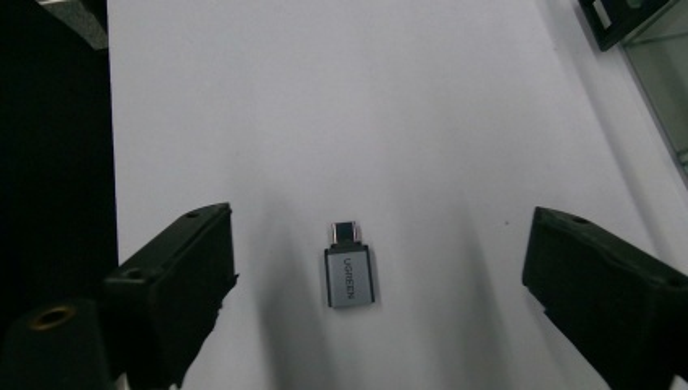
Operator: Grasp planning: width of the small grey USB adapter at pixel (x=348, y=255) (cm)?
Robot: 1.3 cm
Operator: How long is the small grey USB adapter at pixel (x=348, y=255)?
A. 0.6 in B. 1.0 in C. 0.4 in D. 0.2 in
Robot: B
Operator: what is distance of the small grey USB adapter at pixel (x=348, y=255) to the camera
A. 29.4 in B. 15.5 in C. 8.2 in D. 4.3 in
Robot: D
